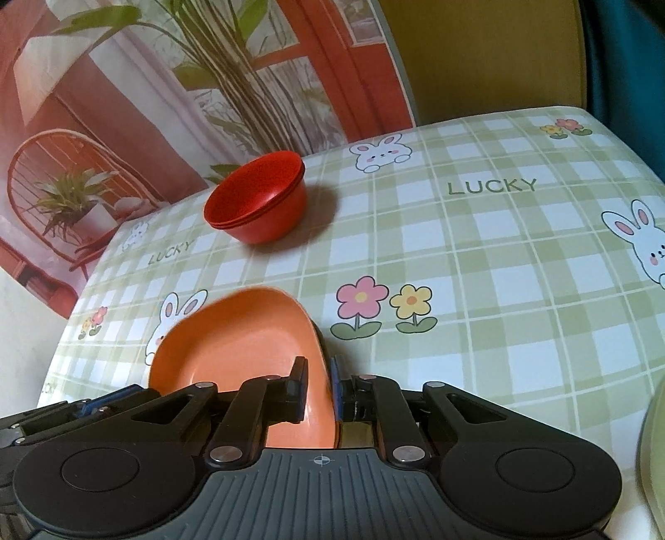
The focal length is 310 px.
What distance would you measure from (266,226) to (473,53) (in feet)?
1.262

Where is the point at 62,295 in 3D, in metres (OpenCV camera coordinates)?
(-0.856, 0.019, 0.783)

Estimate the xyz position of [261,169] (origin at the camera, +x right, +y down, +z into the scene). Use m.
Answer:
(-0.065, -0.139, 0.339)

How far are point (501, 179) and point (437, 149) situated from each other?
0.311ft

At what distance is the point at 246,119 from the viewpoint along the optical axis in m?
0.427

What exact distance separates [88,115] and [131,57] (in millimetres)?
146

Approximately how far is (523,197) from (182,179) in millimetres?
558

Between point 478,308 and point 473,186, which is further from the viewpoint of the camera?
point 473,186

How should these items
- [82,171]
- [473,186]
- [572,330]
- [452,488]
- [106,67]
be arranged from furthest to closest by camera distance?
[82,171] > [106,67] > [473,186] > [572,330] > [452,488]

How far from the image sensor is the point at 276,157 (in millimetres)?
325

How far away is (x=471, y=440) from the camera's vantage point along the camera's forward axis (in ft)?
0.186

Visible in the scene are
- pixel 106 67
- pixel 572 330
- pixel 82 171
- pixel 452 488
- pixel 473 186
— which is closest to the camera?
pixel 452 488

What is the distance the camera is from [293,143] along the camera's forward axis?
46.4 cm

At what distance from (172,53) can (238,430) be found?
1.593 feet

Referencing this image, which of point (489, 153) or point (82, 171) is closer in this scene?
point (489, 153)

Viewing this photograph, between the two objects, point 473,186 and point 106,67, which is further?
point 106,67

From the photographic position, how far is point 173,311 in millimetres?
328

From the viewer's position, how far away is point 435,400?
7.7 cm

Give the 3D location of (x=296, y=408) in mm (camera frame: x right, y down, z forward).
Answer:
(-7, 38, 95)

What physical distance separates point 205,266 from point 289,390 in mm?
288

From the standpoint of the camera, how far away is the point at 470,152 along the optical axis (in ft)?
0.959

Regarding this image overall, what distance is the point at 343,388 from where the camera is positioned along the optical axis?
9.8cm

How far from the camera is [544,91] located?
0.993 feet
